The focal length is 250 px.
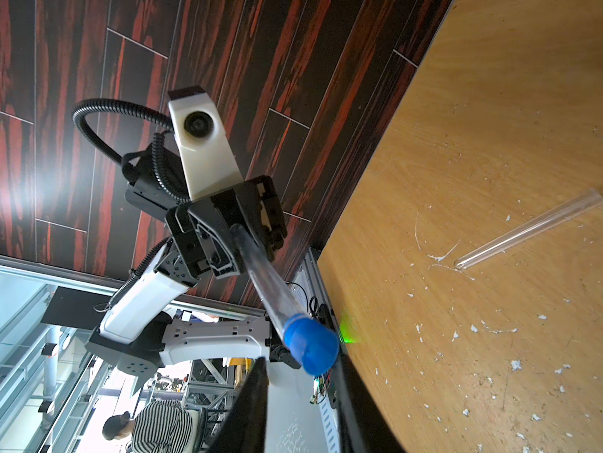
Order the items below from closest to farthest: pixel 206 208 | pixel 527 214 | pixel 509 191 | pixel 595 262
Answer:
pixel 206 208 < pixel 595 262 < pixel 527 214 < pixel 509 191

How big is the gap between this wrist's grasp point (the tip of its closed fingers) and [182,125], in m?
0.172

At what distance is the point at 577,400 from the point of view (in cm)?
22.2

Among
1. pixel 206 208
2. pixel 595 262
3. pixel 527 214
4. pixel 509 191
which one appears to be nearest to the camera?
pixel 206 208

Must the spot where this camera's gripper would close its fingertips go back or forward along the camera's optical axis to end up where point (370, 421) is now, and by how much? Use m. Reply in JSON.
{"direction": "back", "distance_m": 0.031}

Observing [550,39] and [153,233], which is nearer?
[550,39]

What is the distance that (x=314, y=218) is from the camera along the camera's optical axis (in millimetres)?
791

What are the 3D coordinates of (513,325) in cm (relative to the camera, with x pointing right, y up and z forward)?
(22.6, -9.9, 27.7)

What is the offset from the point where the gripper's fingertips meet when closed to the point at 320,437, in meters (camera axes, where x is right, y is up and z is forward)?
(0.039, -0.348, 0.422)

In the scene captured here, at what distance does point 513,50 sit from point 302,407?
0.746 meters

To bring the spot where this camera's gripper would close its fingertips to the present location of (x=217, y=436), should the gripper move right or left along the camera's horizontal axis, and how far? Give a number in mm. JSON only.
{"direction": "left", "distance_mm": 19}

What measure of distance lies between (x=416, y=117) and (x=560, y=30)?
0.729 feet

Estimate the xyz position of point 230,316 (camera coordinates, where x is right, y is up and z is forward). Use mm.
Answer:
(-251, -294, 883)

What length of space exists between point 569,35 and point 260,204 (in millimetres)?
408

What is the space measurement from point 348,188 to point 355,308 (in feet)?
1.134

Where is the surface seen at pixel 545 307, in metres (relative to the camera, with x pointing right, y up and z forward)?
(0.241, -0.074, 0.257)

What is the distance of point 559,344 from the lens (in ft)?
0.789

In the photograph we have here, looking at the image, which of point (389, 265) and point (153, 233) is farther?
point (153, 233)

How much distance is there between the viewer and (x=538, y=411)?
0.792 ft

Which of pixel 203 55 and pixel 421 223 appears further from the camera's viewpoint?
pixel 203 55

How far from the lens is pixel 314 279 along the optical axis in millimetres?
743

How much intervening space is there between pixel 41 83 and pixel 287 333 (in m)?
0.774

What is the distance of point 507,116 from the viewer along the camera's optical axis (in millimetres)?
345

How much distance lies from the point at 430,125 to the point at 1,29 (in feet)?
2.789

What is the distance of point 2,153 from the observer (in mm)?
586

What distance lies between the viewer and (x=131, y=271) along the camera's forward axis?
76.9cm

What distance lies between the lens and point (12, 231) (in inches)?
26.80
